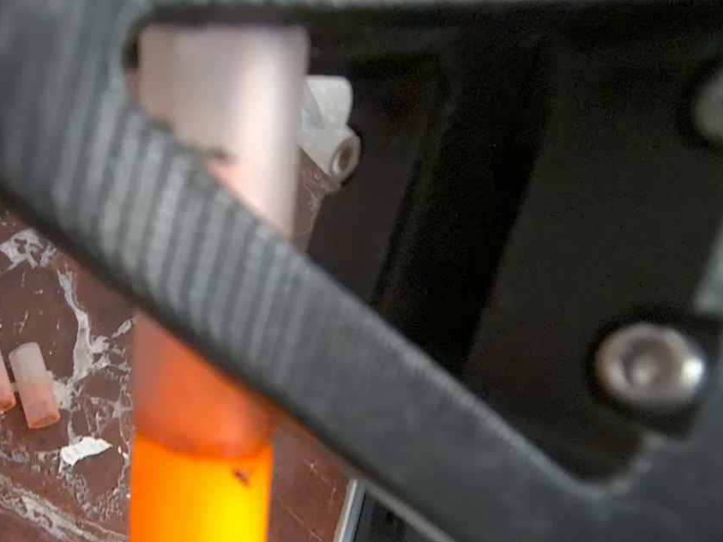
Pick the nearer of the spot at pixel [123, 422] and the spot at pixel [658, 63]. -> The spot at pixel [658, 63]
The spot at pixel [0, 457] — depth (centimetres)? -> 22 centimetres
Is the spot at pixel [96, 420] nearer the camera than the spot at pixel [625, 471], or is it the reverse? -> The spot at pixel [625, 471]
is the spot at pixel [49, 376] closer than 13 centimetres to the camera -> No
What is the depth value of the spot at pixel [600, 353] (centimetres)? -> 6 centimetres
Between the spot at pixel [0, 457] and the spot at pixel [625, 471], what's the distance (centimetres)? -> 24 centimetres
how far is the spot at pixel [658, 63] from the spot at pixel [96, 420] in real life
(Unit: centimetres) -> 27 centimetres
